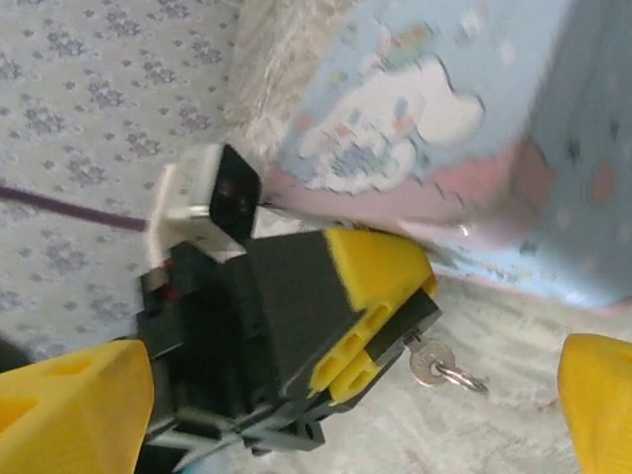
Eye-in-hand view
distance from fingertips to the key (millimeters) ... 111
